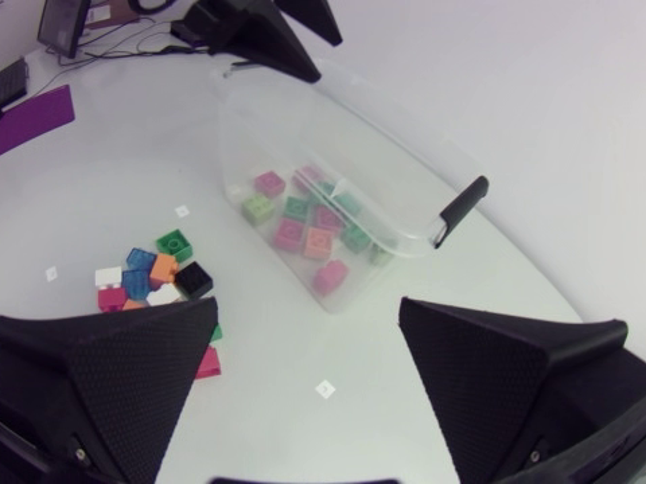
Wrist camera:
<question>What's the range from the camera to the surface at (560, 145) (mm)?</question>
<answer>Approximately 395 mm.</answer>
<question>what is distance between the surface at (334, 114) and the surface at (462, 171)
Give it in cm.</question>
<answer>About 19.0 cm, straight-line.</answer>
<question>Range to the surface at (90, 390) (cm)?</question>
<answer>Close to 3.8 cm.</answer>
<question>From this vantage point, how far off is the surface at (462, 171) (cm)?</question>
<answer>About 30.9 cm.</answer>
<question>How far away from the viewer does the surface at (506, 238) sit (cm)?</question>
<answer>Roughly 52.9 cm.</answer>
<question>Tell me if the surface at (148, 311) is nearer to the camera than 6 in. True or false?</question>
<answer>true</answer>
